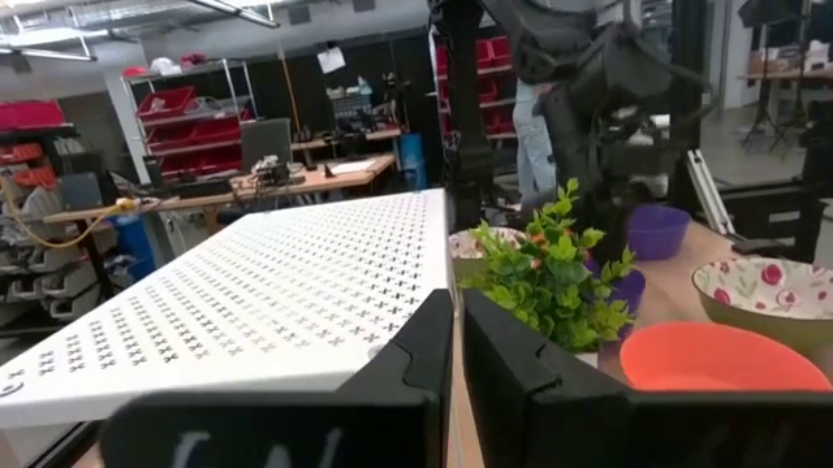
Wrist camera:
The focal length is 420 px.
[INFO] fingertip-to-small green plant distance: 18.1cm
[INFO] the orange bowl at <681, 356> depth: 35.0cm
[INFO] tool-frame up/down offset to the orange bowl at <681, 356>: Down 15.7cm
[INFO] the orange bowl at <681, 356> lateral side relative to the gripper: Right
